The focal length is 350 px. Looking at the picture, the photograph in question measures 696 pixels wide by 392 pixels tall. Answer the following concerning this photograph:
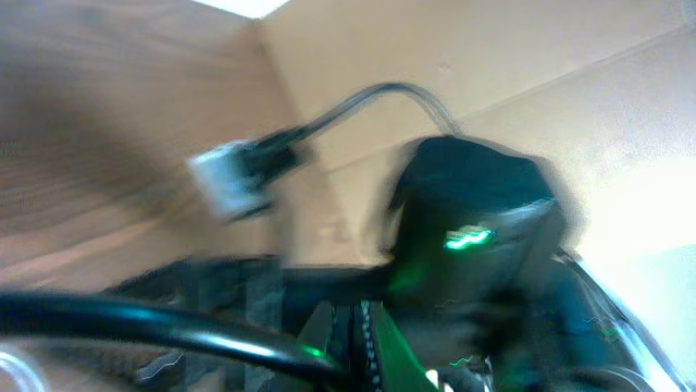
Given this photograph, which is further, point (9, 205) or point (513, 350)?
point (9, 205)

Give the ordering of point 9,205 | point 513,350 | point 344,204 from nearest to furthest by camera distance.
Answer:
point 513,350
point 9,205
point 344,204

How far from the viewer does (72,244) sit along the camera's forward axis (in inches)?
13.33

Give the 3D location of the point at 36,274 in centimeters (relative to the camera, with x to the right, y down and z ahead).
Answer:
(-27.6, 6.9, 30.7)

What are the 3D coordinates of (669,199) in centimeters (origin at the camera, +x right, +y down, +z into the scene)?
(63.6, 0.7, 69.7)

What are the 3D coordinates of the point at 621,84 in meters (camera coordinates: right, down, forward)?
(0.515, -0.213, 0.664)

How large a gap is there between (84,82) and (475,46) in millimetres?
673

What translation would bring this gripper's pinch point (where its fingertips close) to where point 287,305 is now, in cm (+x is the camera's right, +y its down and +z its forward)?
(-3.0, 2.0, 7.8)

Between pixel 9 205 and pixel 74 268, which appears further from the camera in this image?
pixel 74 268

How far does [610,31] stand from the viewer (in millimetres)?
645

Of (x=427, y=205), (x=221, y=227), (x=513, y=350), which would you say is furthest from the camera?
(x=221, y=227)

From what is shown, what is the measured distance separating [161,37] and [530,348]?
2.029 feet

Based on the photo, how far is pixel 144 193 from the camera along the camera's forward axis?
42.8 cm

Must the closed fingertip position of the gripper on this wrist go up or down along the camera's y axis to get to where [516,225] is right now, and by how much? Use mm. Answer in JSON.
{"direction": "up", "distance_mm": 23}

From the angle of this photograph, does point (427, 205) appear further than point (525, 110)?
No

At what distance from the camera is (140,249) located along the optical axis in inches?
15.78

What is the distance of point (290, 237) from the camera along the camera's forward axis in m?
0.68

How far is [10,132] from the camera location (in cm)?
32.3

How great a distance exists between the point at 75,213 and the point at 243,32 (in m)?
0.57

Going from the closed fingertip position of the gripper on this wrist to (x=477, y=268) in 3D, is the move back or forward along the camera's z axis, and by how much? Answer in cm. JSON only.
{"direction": "forward", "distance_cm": 4.6}

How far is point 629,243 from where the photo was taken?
743 mm

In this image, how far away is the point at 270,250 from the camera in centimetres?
61.5

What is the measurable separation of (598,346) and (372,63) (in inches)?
28.86

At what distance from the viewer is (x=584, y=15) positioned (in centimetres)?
65.0

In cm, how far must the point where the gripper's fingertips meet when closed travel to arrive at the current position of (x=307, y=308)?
8.4

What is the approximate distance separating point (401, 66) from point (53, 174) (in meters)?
0.65

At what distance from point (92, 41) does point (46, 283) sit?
29.7 cm
